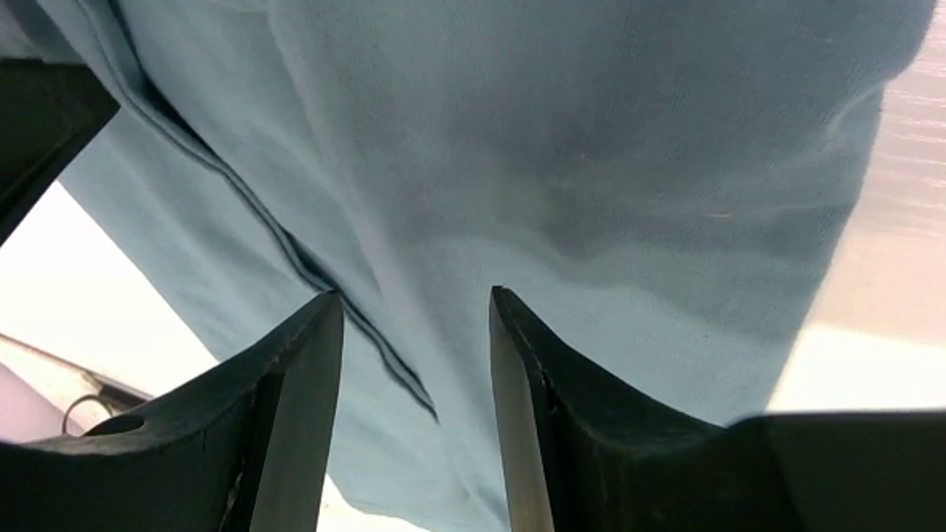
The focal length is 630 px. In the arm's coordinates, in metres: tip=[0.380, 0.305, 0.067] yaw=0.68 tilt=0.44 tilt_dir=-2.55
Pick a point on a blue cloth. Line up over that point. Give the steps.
Blue cloth: pixel (419, 71)
Where the gripper would land: (464, 218)
Gap right in the picture ≈ -0.011 m
Gap up in the picture ≈ 0.044 m
Picture right, in the arm's axes = (cos(yaw), sin(yaw)) = (cos(0.68), sin(0.68)) = (0.778, 0.629)
Picture up, in the arm's axes = (-sin(yaw), cos(yaw)) = (-0.629, 0.778)
Move = gap right × picture right + gap up × picture up = -0.011 × (0.778, 0.629) + 0.044 × (-0.629, 0.778) = (-0.036, 0.027) m
Goal = tip + move = (0.380, 0.305) + (-0.036, 0.027) = (0.344, 0.332) m
Distance to move = √((-0.036)² + 0.027²) = 0.045 m
Lined up already (within 0.02 m)? 0.045 ≥ 0.02, so no
